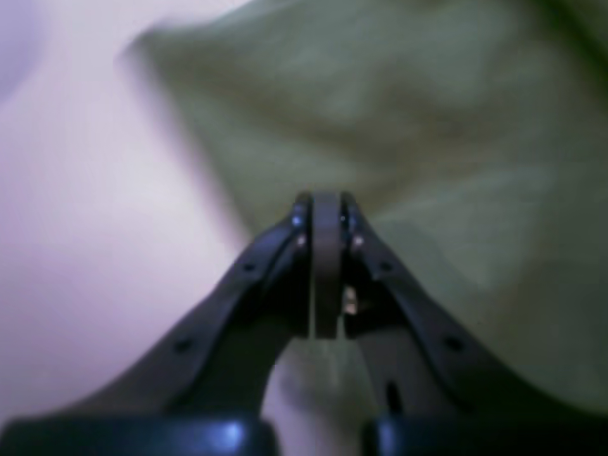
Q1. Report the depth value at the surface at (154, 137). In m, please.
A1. About 0.182 metres

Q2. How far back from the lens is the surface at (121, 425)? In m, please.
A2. About 0.040 metres

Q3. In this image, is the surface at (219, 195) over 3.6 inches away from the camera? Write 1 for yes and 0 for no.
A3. 1

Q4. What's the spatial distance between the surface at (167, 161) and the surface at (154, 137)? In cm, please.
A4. About 1.4 centimetres

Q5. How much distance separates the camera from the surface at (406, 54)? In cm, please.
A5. About 16.9 centimetres

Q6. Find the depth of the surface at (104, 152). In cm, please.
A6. About 18.7 centimetres

